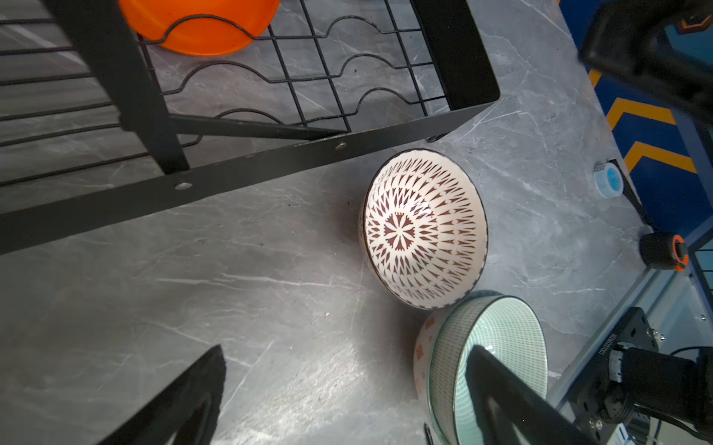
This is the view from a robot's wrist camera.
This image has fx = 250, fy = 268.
- left or right from the jaws to the orange bowl @ 206,38: left
- finger-to-pale mint green bowl @ 494,322 gap (cm): 19
- TCP lateral offset to the cream dotted bowl @ 424,223 (cm): 8 to the right
- TCP approach distance the orange bowl @ 206,38 (cm): 16
